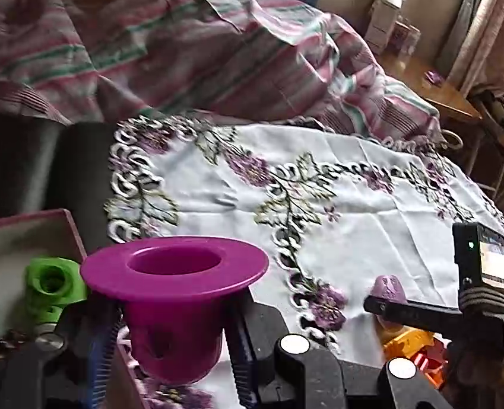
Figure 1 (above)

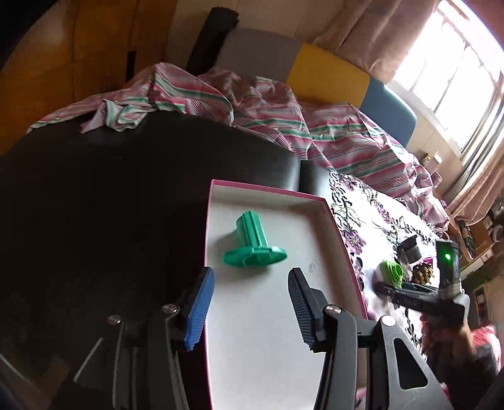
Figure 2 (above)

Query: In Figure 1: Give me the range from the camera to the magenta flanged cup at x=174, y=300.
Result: It's roughly 3.5 in from the lens.
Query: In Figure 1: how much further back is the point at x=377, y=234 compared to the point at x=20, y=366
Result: It's 17.2 in deeper.
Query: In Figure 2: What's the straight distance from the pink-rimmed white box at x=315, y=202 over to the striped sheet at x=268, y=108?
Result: It comes to 17.4 in.
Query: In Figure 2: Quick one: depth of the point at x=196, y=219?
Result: Its depth is about 10.1 in.
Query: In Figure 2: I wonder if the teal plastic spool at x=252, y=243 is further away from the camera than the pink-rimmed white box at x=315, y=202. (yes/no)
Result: no
